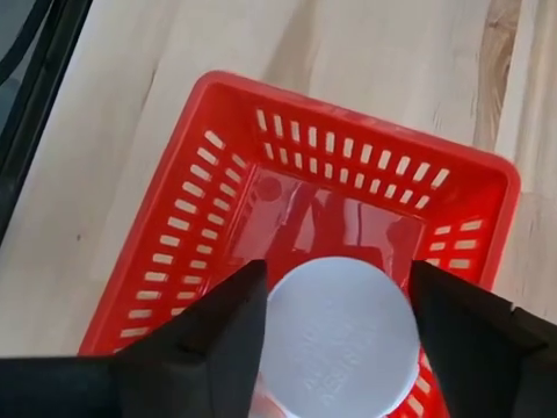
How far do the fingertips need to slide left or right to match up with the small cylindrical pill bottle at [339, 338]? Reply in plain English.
From here, 0.5 centimetres left.
